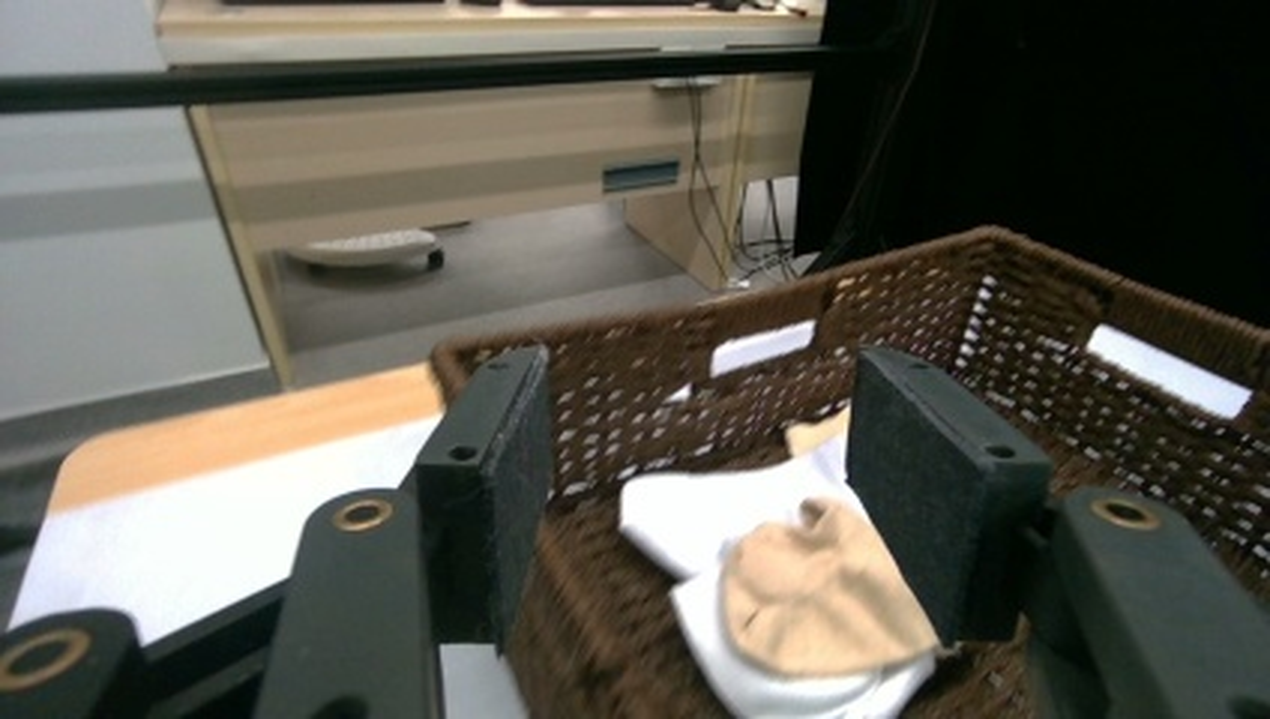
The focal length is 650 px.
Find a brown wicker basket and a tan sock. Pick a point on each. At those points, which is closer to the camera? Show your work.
Brown wicker basket: pixel (980, 301), depth: about 45.7 cm
Tan sock: pixel (822, 609), depth: about 27.9 cm
Comparison: 27.9 < 45.7
Answer: tan sock
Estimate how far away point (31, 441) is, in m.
1.27
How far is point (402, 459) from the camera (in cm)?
40.5
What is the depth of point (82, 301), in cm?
120.4
